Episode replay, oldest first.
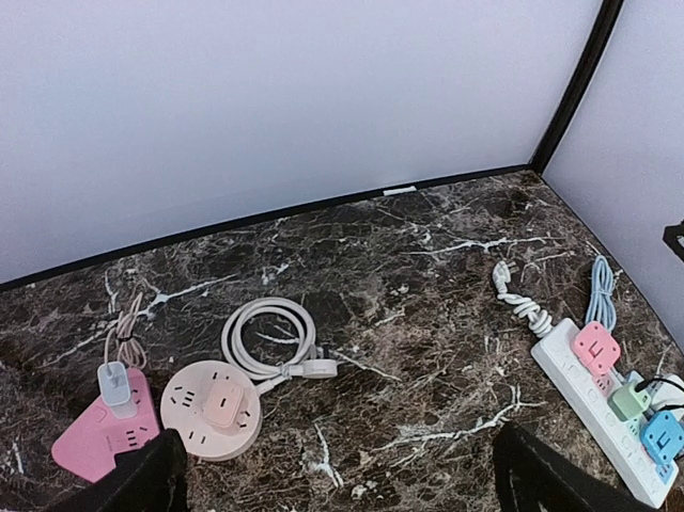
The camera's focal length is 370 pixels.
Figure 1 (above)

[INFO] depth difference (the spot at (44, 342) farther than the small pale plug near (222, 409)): 7.3 centimeters
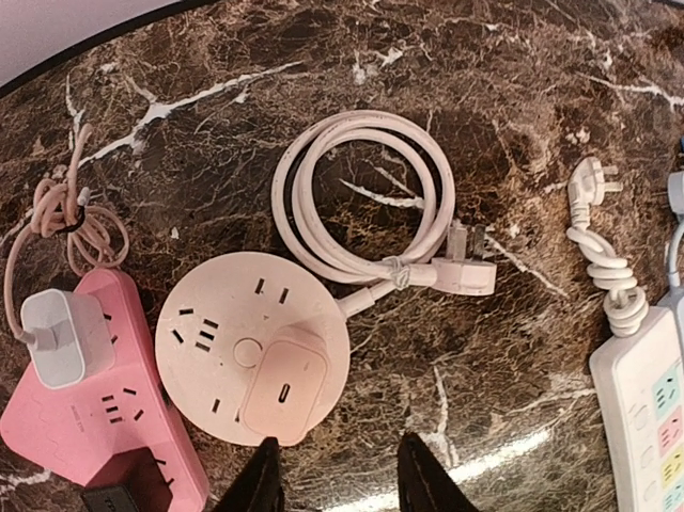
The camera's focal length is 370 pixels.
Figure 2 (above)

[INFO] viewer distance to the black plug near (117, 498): 11.4 centimeters
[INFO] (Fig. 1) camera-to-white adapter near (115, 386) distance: 27.3 centimeters
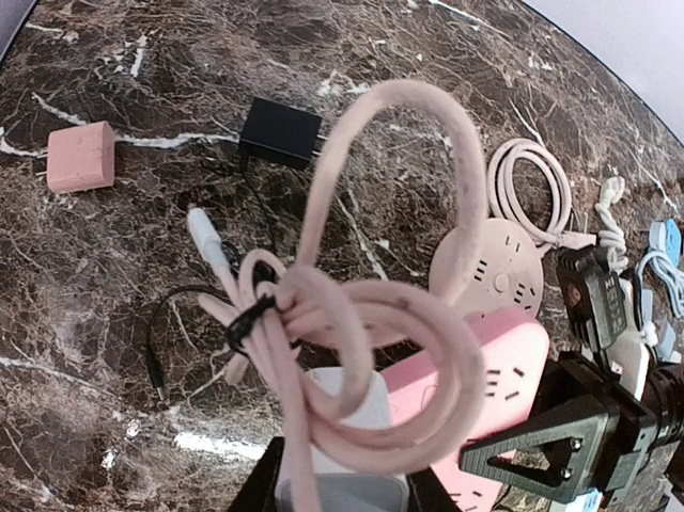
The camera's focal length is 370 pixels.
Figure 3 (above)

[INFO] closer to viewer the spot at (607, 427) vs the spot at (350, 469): the spot at (350, 469)
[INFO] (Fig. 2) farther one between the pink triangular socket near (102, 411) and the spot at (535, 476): the spot at (535, 476)
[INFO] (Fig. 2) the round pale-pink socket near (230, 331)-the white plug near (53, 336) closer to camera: the white plug
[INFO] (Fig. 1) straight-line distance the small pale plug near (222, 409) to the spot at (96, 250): 33.4 centimeters
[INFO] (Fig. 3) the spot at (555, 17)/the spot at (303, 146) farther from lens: the spot at (555, 17)
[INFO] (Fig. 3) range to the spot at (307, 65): 25.9 centimeters
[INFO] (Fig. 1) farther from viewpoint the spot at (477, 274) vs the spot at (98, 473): the spot at (477, 274)
